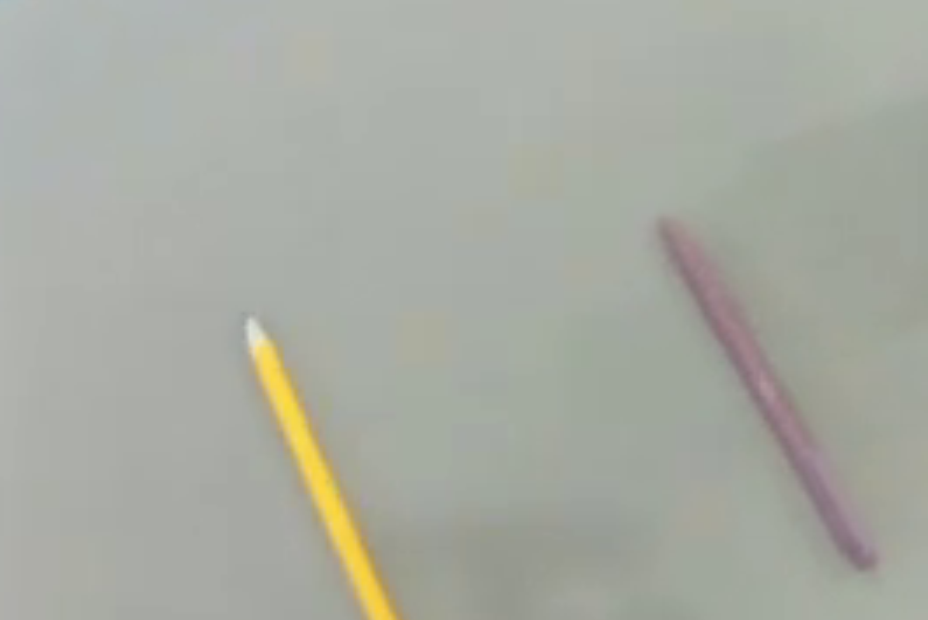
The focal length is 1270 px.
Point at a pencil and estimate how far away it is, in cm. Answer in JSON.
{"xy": [691, 264], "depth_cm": 44.8}
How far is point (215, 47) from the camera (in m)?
0.459
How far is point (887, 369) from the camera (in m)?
0.446
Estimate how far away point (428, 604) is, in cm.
42.8
